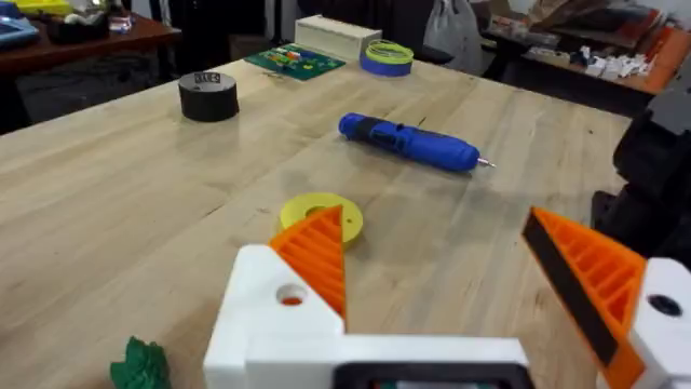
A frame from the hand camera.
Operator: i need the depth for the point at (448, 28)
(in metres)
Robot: approx. 1.560 metres
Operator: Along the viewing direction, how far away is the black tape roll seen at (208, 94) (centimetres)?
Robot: approx. 57.8 centimetres
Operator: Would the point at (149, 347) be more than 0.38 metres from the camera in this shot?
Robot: no
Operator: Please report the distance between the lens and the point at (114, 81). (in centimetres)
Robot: approx. 285.6 centimetres
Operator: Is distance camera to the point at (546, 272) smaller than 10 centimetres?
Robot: no
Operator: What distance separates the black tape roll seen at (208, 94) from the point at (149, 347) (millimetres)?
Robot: approx. 400 millimetres
